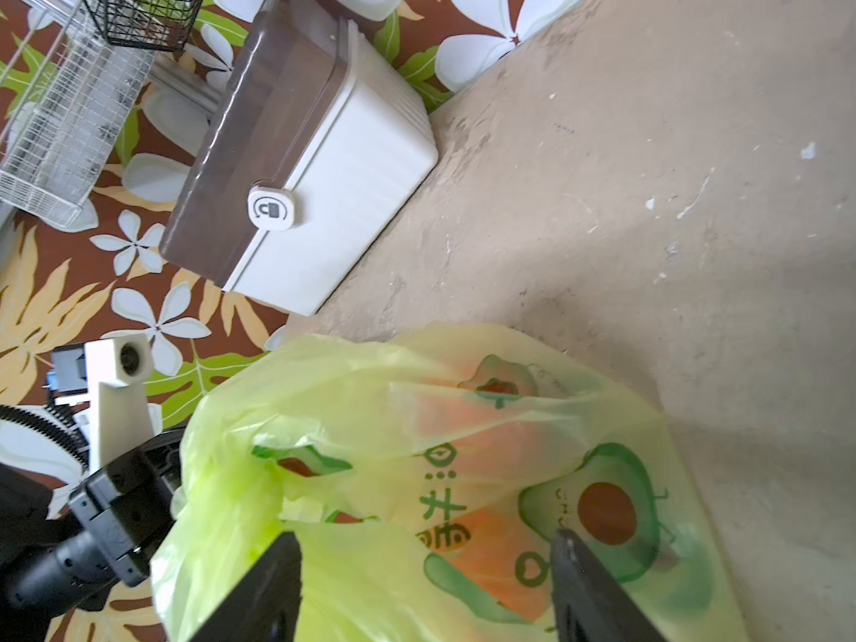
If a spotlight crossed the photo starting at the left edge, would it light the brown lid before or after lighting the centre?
before
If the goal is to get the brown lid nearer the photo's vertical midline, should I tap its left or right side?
left
